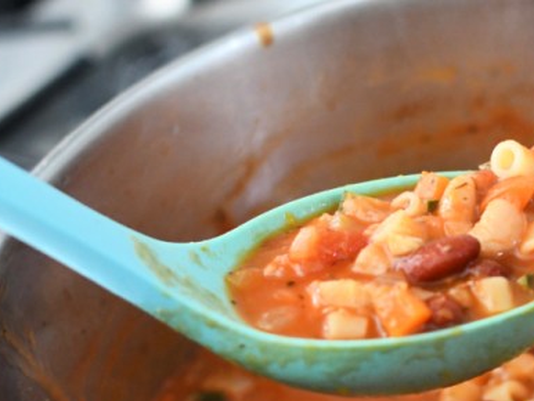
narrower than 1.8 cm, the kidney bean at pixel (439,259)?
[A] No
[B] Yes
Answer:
B
